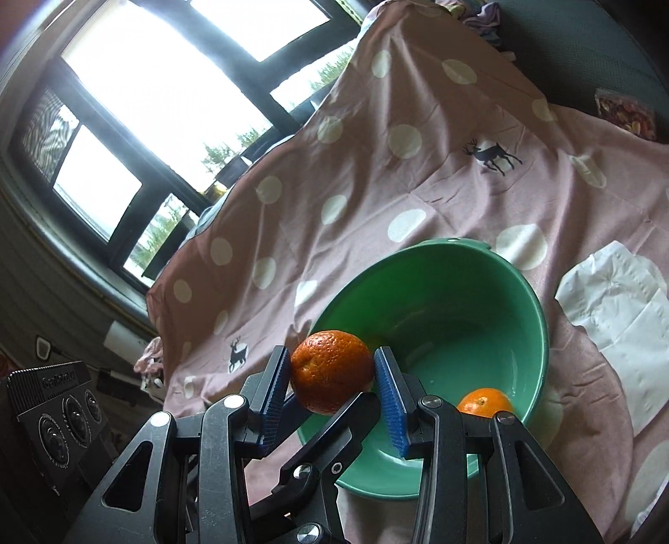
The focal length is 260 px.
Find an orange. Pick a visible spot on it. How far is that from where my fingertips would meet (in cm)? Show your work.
Where the fingertips would meet: at (336, 358), depth ≈ 12.9 cm
Orange: at (333, 363), depth ≈ 11.0 cm
Forward = object depth − fingertip depth = 11.0 − 12.9 = -1.9 cm
Right of the fingertips ≈ -0.1 cm
Down from the fingertips ≈ -0.3 cm
Distance = √(forward² + right² + down²) = √((-1.9)² + (-0.1)² + (-0.3)²) = 1.9 cm
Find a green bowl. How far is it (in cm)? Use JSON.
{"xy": [460, 322], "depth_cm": 22.3}
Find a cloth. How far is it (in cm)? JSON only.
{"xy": [430, 138], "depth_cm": 38.2}
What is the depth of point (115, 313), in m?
0.988
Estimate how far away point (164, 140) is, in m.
0.915
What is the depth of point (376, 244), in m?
0.390
